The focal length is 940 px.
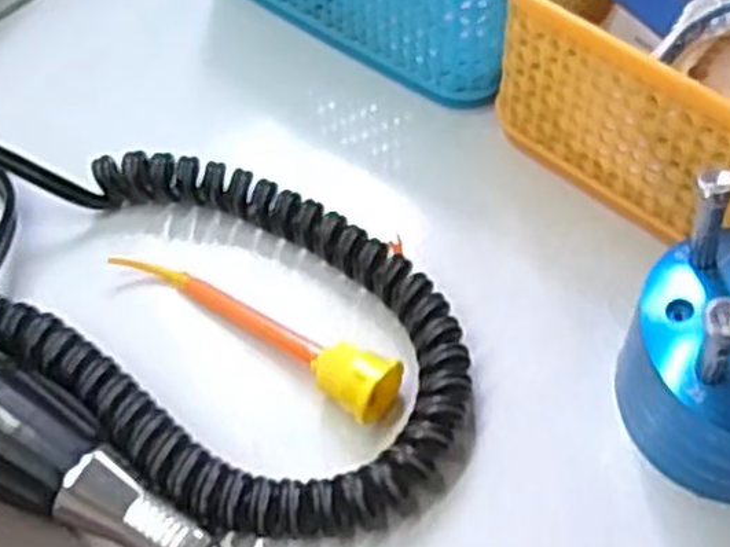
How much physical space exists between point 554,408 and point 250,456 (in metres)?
0.08

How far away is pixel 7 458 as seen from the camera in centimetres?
23.4

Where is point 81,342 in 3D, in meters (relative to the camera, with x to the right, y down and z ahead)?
(-0.074, 0.017, 0.261)

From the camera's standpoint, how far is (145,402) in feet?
0.82

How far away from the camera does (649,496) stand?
0.24 m

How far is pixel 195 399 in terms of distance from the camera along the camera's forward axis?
0.25m

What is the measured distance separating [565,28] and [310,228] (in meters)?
0.09

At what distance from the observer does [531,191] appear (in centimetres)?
29.3

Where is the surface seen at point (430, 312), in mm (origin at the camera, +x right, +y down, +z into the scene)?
(19, 10, 258)

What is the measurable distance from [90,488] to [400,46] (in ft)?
0.54

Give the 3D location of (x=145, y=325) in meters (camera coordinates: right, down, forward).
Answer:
(-0.059, 0.013, 0.268)

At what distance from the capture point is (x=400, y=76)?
0.31m

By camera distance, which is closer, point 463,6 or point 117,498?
point 117,498

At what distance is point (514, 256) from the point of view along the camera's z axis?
0.28m

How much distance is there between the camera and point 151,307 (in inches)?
10.70

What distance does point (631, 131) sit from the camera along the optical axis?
0.26 metres

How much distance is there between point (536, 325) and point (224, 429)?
89 millimetres

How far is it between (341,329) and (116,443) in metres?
0.07

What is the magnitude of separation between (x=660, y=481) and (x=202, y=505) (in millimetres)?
113
